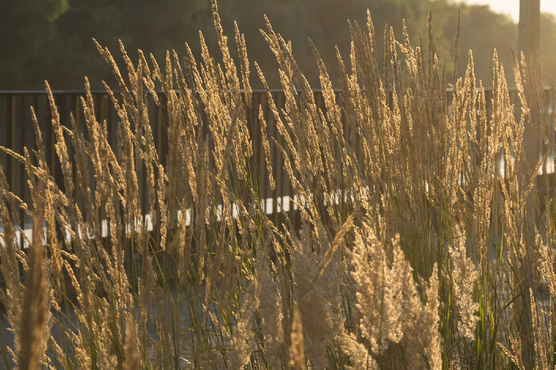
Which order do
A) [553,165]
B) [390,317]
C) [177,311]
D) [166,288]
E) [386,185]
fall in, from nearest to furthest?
[390,317]
[177,311]
[166,288]
[386,185]
[553,165]

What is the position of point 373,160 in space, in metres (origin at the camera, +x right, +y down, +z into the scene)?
(0.24, -0.06, 2.11)

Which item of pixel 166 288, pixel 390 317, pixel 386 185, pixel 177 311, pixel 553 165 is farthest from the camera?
pixel 553 165

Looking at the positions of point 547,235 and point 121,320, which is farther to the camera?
point 547,235

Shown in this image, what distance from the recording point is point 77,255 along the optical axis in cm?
184

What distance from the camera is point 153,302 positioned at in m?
1.52

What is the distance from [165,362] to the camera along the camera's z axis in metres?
1.53

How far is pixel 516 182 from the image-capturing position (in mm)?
2086

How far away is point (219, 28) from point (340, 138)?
505mm

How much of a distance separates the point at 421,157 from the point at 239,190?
528mm

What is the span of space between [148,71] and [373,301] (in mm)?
1069

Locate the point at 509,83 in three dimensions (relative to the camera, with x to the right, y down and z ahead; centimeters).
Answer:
(445, -196, 1577)

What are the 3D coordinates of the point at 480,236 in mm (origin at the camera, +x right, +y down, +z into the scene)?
(486, 124, 1969)

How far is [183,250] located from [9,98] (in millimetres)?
4243

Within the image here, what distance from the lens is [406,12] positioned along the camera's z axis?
187 feet

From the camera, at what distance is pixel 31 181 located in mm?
1449

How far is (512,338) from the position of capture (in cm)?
153

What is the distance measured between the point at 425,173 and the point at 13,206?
1.05m

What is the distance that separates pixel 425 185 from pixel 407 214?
8.9 inches

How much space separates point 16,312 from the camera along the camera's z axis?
1.48 meters

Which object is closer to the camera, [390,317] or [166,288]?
[390,317]

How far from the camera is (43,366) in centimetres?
191

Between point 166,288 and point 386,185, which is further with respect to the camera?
point 386,185
